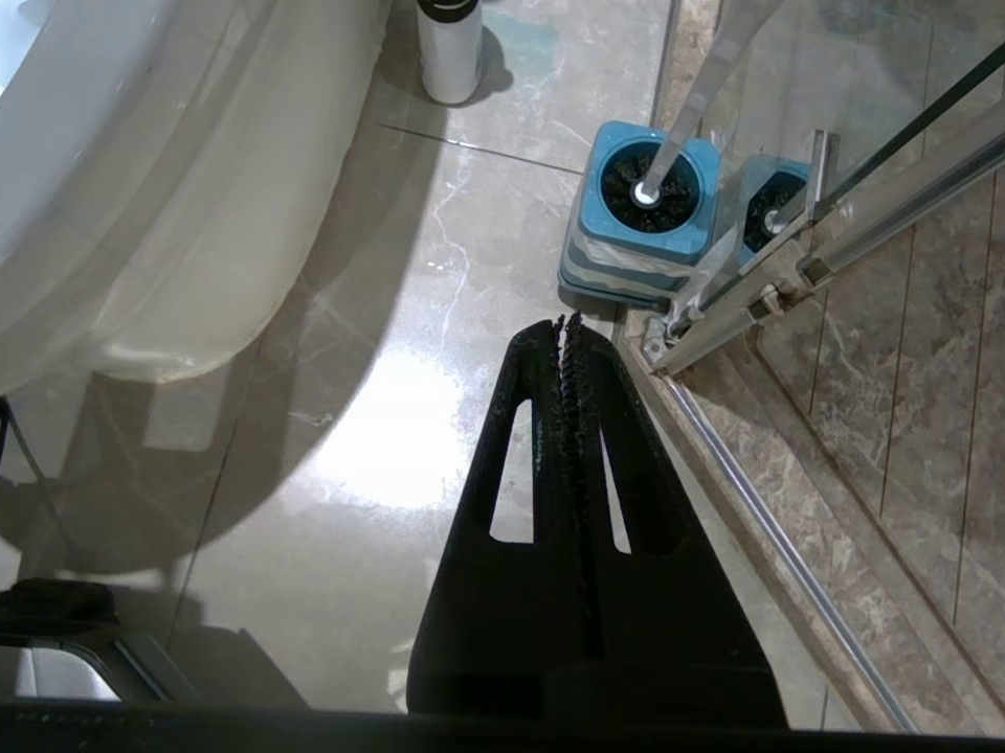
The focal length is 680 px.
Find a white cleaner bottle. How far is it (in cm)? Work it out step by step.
Position in the image: (449, 45)
Edge pixels: (421, 52), (481, 52)
Span in pixels = 481 - 421 = 60 px
True span ≈ 5.4 cm
Distance from the camera = focal length · true span / span in pixels = 680 · 5.4 / 60 = 61.2 cm
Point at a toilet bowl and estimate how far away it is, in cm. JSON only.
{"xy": [82, 170], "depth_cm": 24.4}
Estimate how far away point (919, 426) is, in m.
0.606
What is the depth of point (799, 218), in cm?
32.9
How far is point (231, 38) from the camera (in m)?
0.316
